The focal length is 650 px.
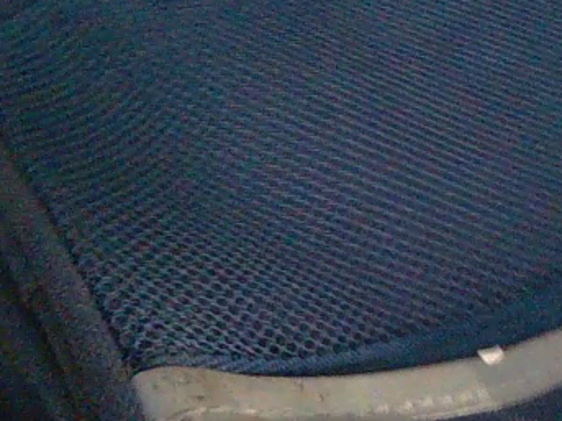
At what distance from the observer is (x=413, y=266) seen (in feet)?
0.343

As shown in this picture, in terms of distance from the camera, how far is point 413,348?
9.8 centimetres

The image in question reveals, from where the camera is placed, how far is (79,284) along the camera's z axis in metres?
0.090

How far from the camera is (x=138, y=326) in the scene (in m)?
0.088

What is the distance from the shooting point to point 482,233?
0.365ft

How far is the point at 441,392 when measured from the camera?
9.3 centimetres

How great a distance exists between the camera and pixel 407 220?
0.109 metres
